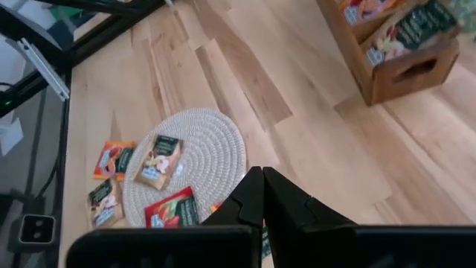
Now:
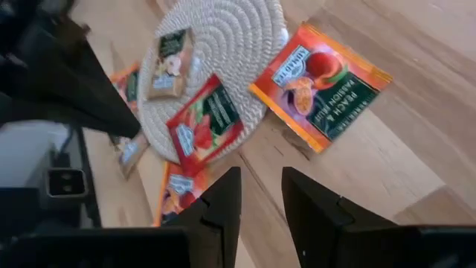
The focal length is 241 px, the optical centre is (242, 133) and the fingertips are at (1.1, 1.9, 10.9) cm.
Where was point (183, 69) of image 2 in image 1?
[168, 170]
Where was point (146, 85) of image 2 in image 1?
[136, 167]
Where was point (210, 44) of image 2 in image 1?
[193, 159]
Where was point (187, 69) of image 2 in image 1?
[171, 171]
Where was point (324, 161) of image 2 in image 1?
out of view
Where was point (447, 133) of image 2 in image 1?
out of view
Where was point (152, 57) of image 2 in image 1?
[147, 147]
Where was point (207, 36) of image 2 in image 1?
[192, 152]
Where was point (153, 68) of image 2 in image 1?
[145, 156]
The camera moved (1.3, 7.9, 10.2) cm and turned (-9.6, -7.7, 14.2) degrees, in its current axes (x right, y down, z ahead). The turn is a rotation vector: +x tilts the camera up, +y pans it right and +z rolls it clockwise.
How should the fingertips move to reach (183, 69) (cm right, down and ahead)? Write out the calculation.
Same point in image 1: (168, 170)
Lens distortion: small
Corrected for the turn = (168, 170) rotated by (9.6, 7.7, -14.2) degrees = (209, 142)
Disparity in y = 142 - 69 = 73 px
Pixels from centre = 142 - 133 = 9 px
Depth = (focal length * move down - pixels from centre * move ahead) / disparity = (241 * 7.9 - 9 * 10.2) / 73 = (1903.9 - 91.8) / 73 = 1812.1 / 73 = 24.8 cm
Right of the camera = (x - centre x) * depth / focal length = (183 - 242) * 24.8 / 241 = -6.1 cm
Down from the camera = (y - centre y) * depth / focal length = (69 - 133) * 24.8 / 241 = -6.6 cm
From the fingertips = (right, down, depth) - fingertips = (-6.1, -6.6, 24.8) - (1.1, 1.9, 10.9) = (-7.2, -8.5, 13.9) cm
If I closed now, would that point be between the fingertips? no
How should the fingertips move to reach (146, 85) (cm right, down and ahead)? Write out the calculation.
Same point in image 1: (136, 167)
Lens distortion: small
Corrected for the turn = (136, 167) rotated by (9.6, 7.7, -14.2) degrees = (180, 146)
Disparity in y = 146 - 85 = 61 px
Pixels from centre = 146 - 133 = 13 px
Depth = (focal length * move down - pixels from centre * move ahead) / disparity = (241 * 7.9 - 13 * 10.2) / 61 = (1903.9 - 132.6) / 61 = 1771.3 / 61 = 29.0 cm
Right of the camera = (x - centre x) * depth / focal length = (146 - 242) * 29.0 / 241 = -11.6 cm
Down from the camera = (y - centre y) * depth / focal length = (85 - 133) * 29.0 / 241 = -5.8 cm
From the fingertips = (right, down, depth) - fingertips = (-11.6, -5.8, 29.0) - (1.1, 1.9, 10.9) = (-12.7, -7.7, 18.1) cm
If I closed now, would that point be between the fingertips? no
